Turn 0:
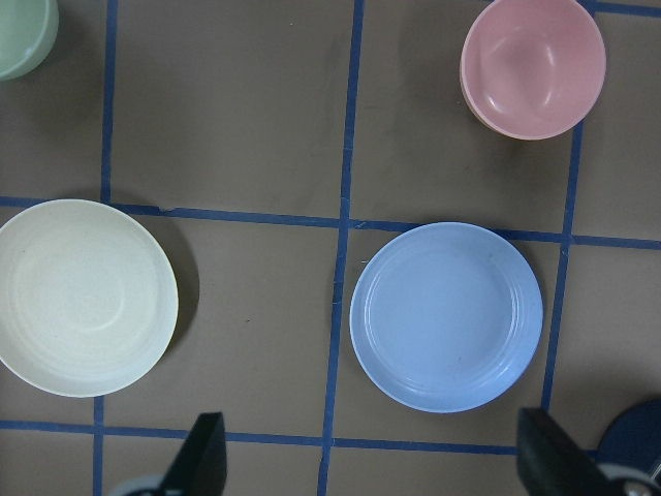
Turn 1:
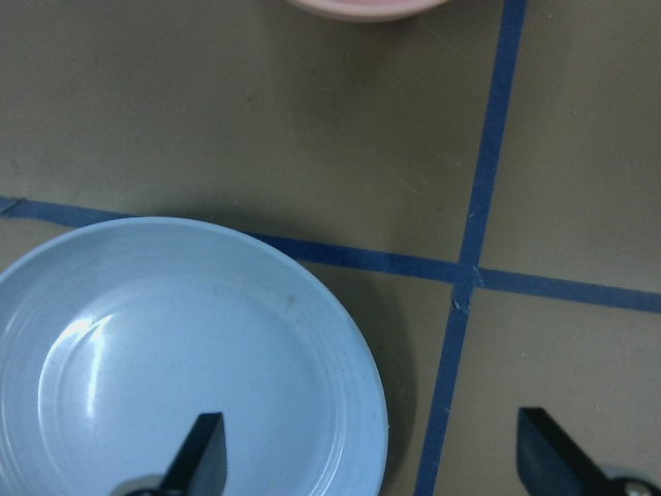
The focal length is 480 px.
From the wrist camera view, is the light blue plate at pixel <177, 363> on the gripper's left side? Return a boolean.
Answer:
True
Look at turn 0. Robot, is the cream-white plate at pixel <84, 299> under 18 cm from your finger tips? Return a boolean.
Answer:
False
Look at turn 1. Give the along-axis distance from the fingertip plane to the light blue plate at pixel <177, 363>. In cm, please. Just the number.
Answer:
7
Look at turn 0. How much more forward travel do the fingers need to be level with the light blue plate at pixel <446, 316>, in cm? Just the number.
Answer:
35
